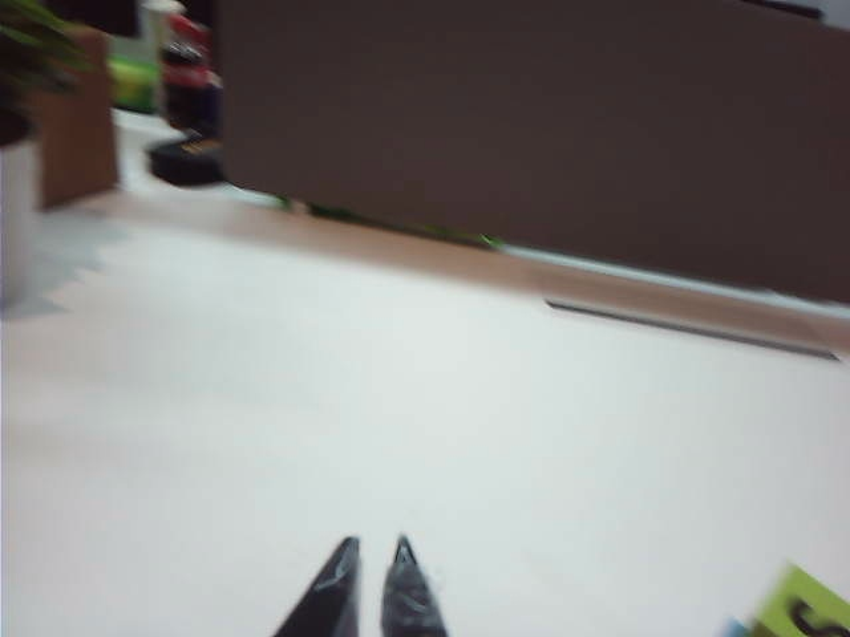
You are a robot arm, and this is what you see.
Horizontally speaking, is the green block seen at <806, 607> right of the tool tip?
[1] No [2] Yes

[2]

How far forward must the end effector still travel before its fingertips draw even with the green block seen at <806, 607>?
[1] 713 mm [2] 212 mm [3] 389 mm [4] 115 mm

[4]

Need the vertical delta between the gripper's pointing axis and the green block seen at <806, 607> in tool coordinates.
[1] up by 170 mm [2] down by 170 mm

[2]

